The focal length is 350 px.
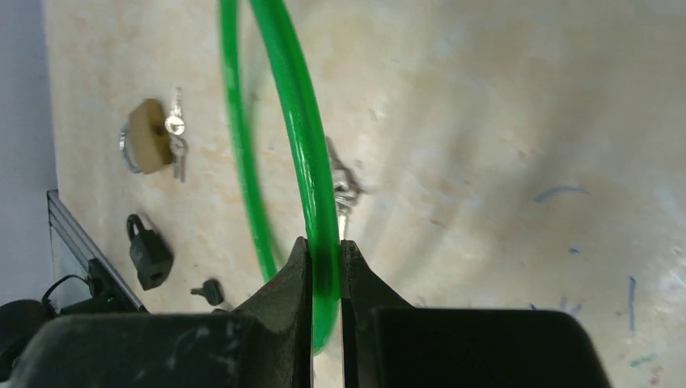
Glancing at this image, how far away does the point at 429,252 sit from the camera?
20.0cm

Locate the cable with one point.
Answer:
(311, 162)

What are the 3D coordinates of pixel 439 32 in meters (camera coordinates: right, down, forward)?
(0.048, -0.082, 0.174)

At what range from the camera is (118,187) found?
0.453m

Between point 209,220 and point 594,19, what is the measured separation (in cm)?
31.4

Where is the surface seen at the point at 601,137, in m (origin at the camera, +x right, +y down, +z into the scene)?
(0.107, -0.024, 0.143)

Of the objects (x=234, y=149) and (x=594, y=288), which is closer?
(x=594, y=288)

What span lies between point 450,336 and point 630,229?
15.5 centimetres

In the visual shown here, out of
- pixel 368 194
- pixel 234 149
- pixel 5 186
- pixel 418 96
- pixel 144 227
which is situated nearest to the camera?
pixel 418 96

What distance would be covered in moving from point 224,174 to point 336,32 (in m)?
0.159

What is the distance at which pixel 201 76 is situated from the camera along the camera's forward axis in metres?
0.301

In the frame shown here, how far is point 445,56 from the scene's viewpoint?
0.574 feet

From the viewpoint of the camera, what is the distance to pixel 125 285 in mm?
504

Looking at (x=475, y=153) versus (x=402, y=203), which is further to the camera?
(x=402, y=203)

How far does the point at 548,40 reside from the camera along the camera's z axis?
0.148 m

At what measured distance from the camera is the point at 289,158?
25.4 cm

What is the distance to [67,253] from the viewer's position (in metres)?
0.642

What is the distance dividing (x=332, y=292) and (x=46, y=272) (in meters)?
0.858
